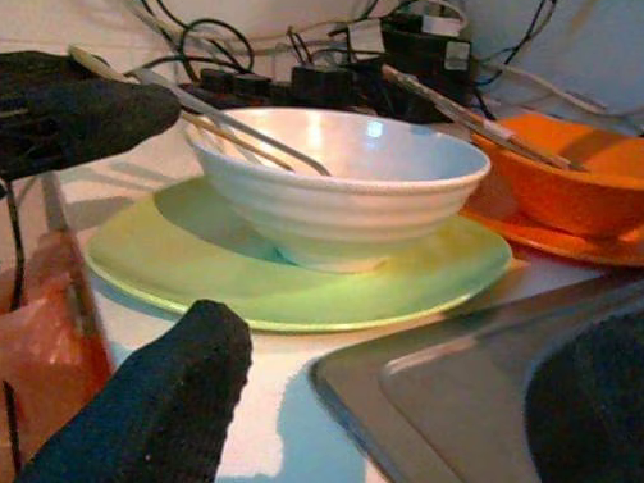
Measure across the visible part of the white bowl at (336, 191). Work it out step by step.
Real size: about 12.3 cm
Edges: (206, 177), (461, 205)
Apparent size = sqrt((461 - 206)^2 + (205 - 177)^2) = 257 px
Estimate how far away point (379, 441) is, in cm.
18.5
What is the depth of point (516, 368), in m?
0.234
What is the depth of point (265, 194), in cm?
22.7
